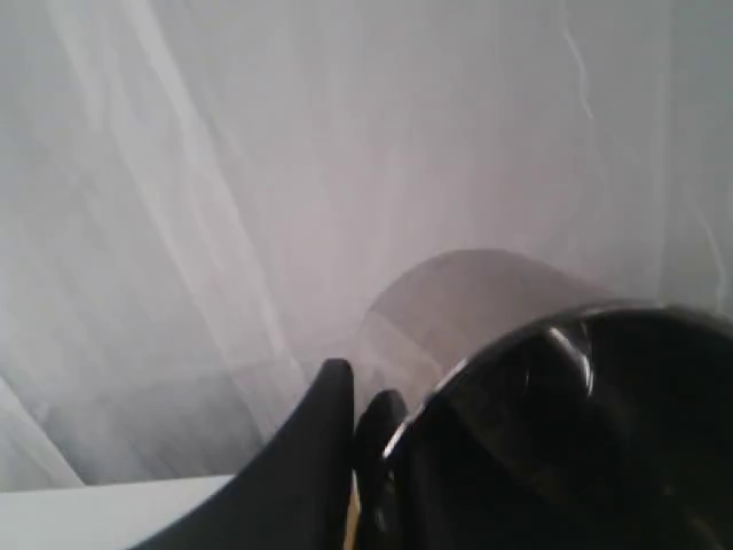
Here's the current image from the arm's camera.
> Say whether the spot at pixel (155, 462) is located less than 20 cm from the camera that shot this.
A) No B) Yes
A)
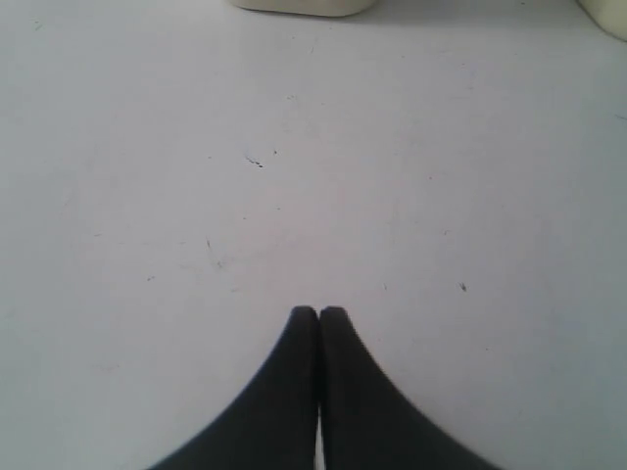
> Say whether the spot at pixel (38, 171) is located less than 70 cm from the camera that shot this.
A) Yes B) No
A)
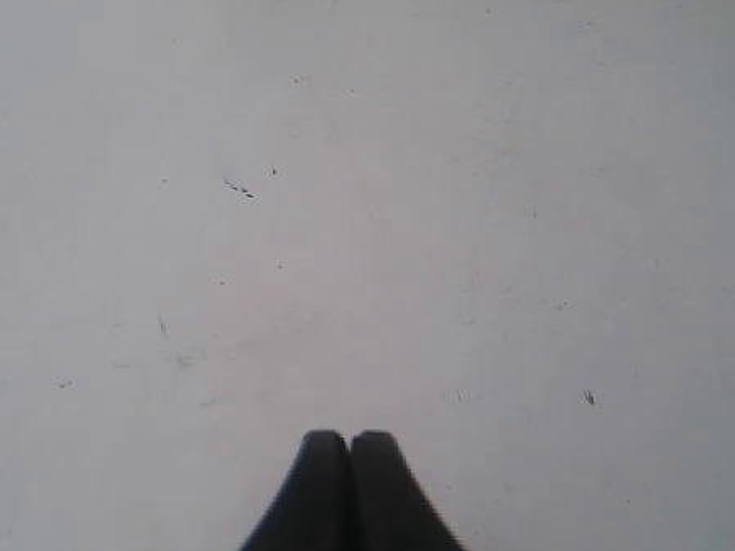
> Say whether the spot at pixel (727, 375) is located less than 60 cm from the camera that shot this.
A) No B) Yes
B)
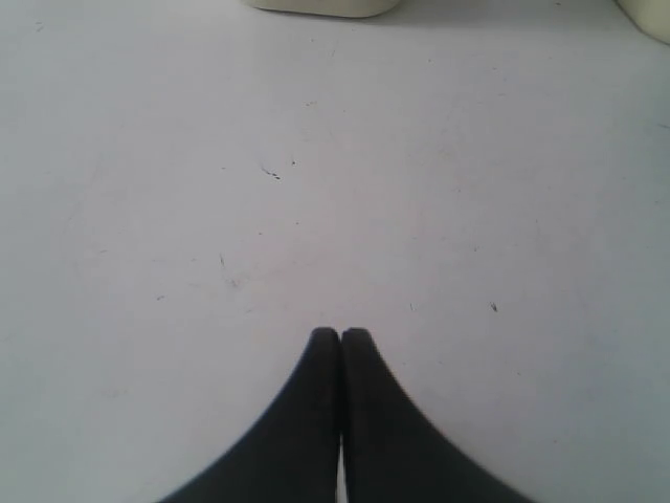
> Say whether the spot at pixel (645, 61) is located less than 20 cm from the camera that shot this.
A) No B) Yes
A)
